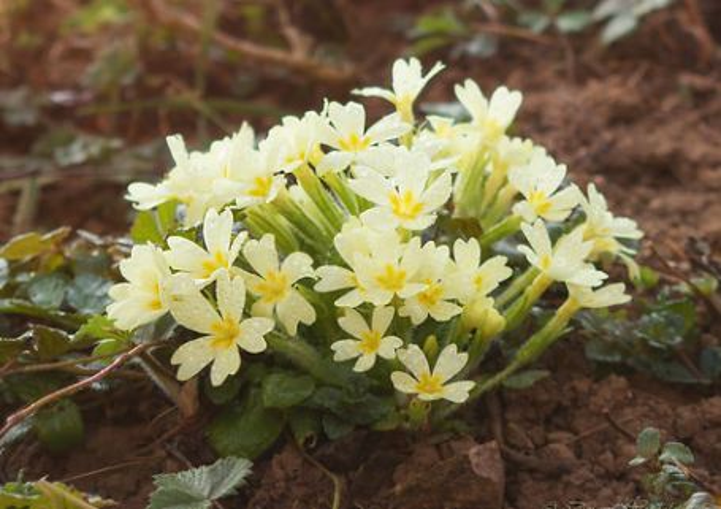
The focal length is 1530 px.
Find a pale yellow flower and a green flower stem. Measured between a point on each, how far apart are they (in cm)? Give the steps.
Pale yellow flower: pixel (433, 378), depth ≈ 45.4 cm
Green flower stem: pixel (518, 357), depth ≈ 49.2 cm
Offset across the image ≈ 3.0 cm
Depth offset = 49.2 − 45.4 = 3.8 cm
Total distance = √(offset across the image² + depth offset²) = √(3.0² + 3.8²) = 4.8 cm
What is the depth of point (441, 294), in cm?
45.3
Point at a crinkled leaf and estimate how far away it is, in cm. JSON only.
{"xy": [352, 405], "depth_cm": 47.6}
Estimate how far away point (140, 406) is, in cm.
51.8
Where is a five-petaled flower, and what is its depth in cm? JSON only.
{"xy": [217, 330], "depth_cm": 44.5}
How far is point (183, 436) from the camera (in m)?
0.498
